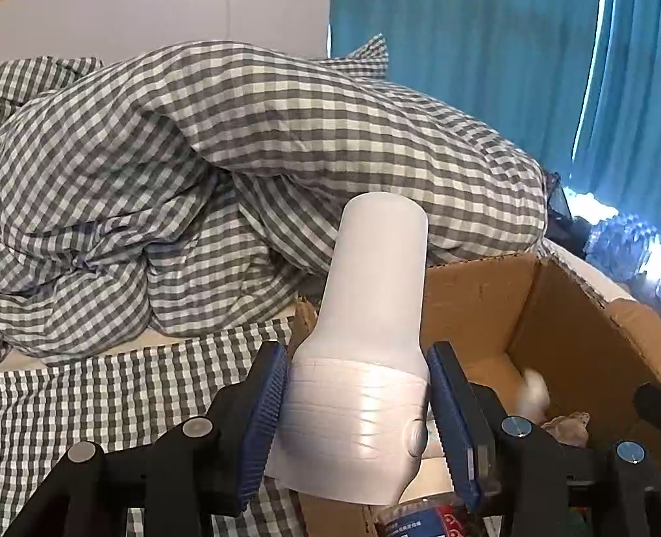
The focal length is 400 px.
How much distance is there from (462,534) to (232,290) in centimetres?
36.6

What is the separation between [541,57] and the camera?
156.9 cm

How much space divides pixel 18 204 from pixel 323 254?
1.173 feet

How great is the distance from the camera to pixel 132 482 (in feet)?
0.217

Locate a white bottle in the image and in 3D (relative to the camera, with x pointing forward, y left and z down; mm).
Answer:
[369, 345], at (107, -10, 21)

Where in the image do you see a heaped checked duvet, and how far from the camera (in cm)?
[142, 195], 40.3 cm

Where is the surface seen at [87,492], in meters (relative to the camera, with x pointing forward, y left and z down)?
(0.057, 0.047, 0.043)

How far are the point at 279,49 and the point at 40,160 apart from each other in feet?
3.352

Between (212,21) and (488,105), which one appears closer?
(212,21)

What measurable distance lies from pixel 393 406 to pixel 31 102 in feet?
1.781

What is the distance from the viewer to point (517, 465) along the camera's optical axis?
0.067 m

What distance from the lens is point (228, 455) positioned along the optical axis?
0.244 feet

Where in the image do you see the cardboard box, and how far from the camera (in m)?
[584,318], 0.316 m

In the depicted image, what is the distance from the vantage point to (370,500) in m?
0.098

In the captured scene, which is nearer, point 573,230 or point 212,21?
point 212,21

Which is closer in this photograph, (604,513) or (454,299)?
(604,513)

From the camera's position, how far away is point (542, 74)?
163.1cm

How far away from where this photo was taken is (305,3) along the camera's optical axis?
1088 mm

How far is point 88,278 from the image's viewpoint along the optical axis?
445 mm

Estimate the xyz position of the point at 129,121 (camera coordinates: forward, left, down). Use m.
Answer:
(0.327, 0.192, -0.135)
